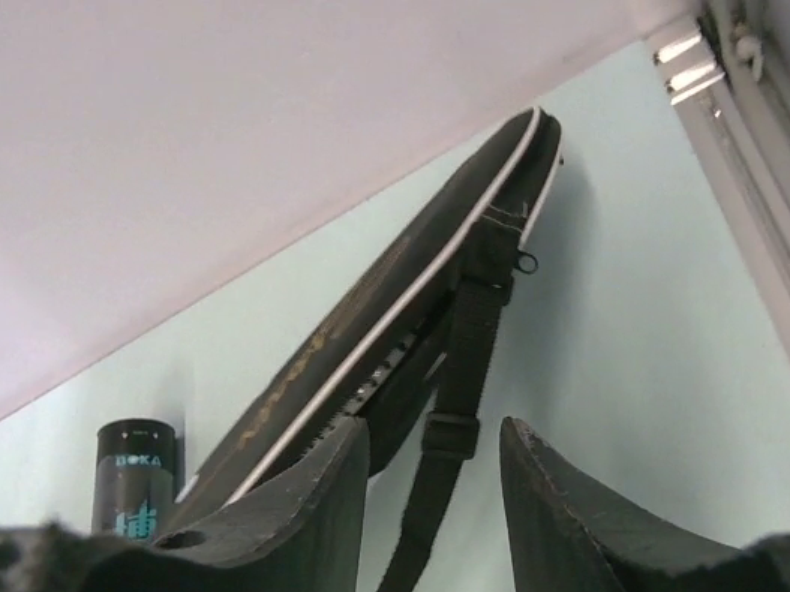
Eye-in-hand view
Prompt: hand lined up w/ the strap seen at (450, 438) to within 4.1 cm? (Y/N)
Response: N

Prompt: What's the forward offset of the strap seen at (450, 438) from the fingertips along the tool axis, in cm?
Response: roughly 4.3 cm

